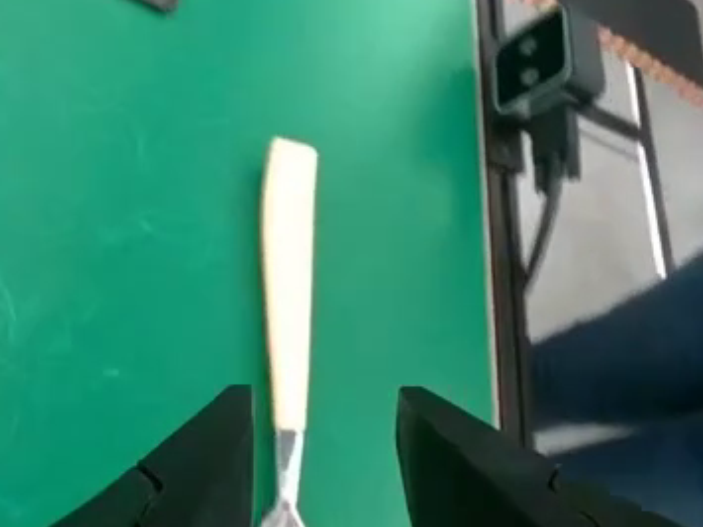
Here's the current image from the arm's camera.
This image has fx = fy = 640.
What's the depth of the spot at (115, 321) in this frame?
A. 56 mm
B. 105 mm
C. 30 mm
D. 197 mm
D. 197 mm
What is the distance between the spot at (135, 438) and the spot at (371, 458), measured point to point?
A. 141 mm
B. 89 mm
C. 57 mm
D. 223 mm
B. 89 mm
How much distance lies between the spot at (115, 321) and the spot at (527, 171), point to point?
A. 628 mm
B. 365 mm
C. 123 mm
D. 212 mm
D. 212 mm
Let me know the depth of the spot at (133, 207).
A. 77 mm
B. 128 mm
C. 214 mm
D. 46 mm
C. 214 mm
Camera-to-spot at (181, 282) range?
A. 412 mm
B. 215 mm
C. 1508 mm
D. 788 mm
B. 215 mm
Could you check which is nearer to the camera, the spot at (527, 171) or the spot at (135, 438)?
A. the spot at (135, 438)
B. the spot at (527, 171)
A. the spot at (135, 438)
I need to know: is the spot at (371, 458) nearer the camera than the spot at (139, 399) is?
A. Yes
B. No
B. No
